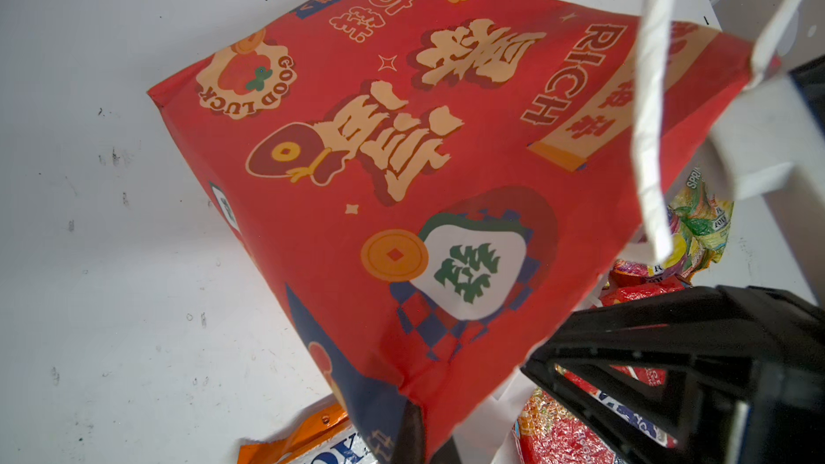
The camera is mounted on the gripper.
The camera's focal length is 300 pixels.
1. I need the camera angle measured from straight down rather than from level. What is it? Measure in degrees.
19
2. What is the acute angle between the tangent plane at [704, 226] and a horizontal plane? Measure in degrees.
24
